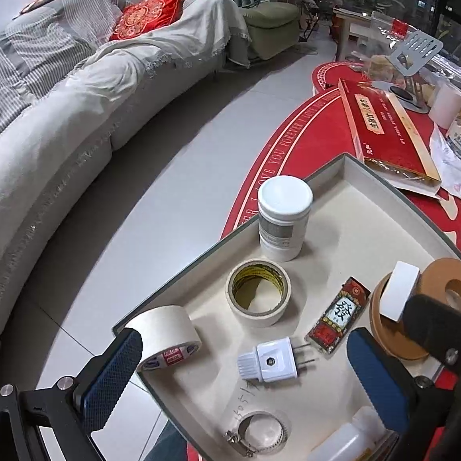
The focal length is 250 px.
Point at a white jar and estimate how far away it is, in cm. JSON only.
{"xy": [284, 224], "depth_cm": 16.4}
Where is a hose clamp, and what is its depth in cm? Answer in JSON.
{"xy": [258, 432], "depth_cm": 15.3}
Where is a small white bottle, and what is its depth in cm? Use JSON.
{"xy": [342, 452], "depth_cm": 11.7}
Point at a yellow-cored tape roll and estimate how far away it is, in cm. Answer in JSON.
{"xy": [258, 293], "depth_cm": 20.2}
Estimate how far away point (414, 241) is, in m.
0.220
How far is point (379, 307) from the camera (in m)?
0.178
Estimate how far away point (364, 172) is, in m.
0.228
